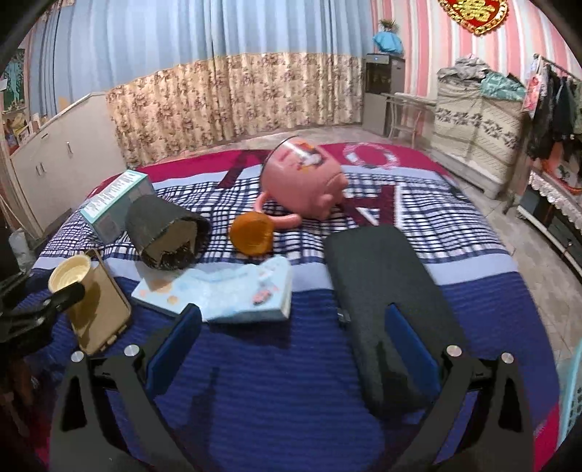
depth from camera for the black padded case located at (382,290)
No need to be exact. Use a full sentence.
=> The camera is separated from the black padded case located at (382,290) by 0.15 meters.
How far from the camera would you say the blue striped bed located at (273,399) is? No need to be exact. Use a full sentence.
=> From the viewpoint of this photo, the blue striped bed located at (273,399) is 0.11 meters away.
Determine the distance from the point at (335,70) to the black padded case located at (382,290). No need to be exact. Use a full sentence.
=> As the crow flies, the point at (335,70) to the black padded case located at (382,290) is 2.72 meters.
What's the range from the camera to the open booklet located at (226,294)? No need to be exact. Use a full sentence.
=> The depth at the open booklet located at (226,294) is 0.16 meters.
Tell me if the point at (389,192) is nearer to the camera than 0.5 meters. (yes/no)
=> yes
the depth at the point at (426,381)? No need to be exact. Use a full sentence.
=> The point at (426,381) is at a depth of 0.06 meters.
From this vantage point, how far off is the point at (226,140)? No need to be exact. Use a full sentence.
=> From the viewpoint of this photo, the point at (226,140) is 2.10 meters away.
